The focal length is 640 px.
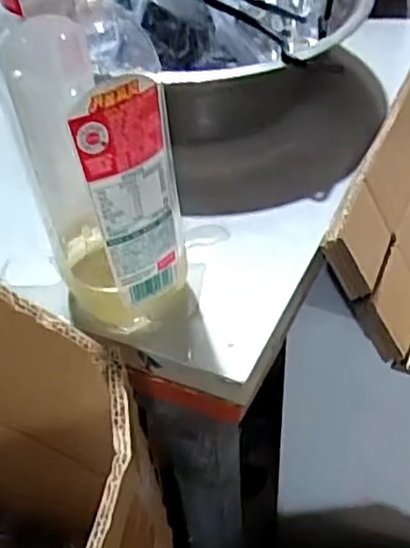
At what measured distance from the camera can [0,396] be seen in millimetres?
442

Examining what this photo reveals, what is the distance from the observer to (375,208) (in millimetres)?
407

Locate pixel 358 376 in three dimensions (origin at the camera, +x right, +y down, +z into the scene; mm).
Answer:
(125, 84, 503)

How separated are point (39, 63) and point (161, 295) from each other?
0.12 m

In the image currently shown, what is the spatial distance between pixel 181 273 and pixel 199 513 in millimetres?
236

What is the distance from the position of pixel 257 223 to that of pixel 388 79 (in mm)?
278

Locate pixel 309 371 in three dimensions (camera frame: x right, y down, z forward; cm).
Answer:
(8.7, 8.2, 51.7)

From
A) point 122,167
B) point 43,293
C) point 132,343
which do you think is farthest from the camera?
point 43,293

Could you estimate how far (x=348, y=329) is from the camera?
478mm

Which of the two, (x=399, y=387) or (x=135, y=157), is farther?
(x=399, y=387)

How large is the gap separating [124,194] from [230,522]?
0.997 feet

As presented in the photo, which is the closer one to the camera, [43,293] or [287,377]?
[43,293]

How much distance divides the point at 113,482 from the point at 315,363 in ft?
1.01

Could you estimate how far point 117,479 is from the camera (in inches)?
9.01

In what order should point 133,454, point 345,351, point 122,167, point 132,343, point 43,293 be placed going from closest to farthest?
point 133,454
point 122,167
point 132,343
point 43,293
point 345,351

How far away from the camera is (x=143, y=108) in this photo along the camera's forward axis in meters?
0.28

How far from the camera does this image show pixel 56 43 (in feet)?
1.00

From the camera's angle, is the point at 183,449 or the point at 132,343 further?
the point at 183,449

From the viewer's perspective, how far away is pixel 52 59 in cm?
31.0

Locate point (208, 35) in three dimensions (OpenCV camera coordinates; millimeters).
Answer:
(5, -141, 425)

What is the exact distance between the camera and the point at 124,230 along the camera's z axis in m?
0.31

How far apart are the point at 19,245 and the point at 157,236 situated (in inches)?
4.65

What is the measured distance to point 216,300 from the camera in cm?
41.7
